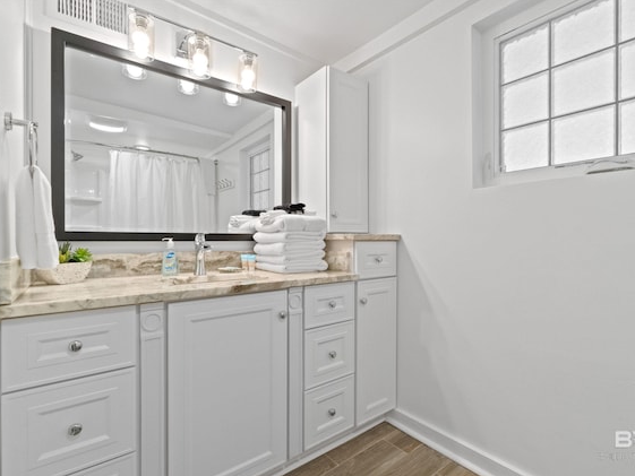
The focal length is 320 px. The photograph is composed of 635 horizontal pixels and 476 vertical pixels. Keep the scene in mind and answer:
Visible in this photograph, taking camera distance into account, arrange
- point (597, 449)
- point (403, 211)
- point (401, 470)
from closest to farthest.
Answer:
point (597, 449) → point (401, 470) → point (403, 211)

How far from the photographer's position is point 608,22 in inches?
48.3

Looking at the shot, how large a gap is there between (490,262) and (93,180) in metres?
1.86

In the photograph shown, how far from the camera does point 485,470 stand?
143 cm

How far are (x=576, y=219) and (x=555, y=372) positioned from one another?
61cm

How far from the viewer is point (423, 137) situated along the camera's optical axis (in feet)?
5.73

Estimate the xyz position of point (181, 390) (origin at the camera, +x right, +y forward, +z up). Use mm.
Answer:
(-477, 1157, -540)

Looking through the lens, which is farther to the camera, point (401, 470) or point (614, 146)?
point (401, 470)

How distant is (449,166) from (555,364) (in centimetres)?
98

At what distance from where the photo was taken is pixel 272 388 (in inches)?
54.2

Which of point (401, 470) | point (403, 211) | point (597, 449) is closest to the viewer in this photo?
point (597, 449)

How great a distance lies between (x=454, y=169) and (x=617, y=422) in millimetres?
1177

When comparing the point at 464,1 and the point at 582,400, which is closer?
the point at 582,400

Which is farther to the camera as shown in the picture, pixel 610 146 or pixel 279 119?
pixel 279 119

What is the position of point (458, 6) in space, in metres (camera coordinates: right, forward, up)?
(0.70, 1.56, 1.14)

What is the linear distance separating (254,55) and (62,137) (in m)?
1.04

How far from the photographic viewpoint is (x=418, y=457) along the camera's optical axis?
5.14ft

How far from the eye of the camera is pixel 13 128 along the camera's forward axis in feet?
3.80

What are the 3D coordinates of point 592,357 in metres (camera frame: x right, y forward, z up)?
(1.02, 1.16, -0.45)

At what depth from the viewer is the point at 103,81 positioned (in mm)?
1544

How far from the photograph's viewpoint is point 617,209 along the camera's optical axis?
110 centimetres

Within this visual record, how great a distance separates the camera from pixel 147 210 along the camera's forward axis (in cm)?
165

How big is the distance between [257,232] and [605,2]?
72.4 inches
